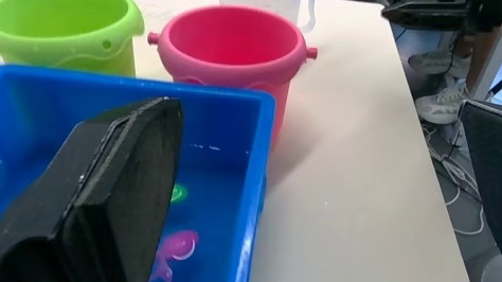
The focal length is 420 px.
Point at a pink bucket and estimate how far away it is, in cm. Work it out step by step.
Pixel: (241, 47)
Edges: (175, 17), (289, 85)
Apparent size = sqrt((289 - 175)^2 + (85 - 17)^2) = 133 px
Actual size: about 11.0 cm
Depth = focal length * actual size / apparent size = 420 * 11.0 / 133 = 34.7 cm
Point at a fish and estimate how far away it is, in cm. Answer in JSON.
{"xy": [178, 246], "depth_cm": 24.6}
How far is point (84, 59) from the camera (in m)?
0.305
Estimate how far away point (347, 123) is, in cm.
41.1
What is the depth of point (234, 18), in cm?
37.0
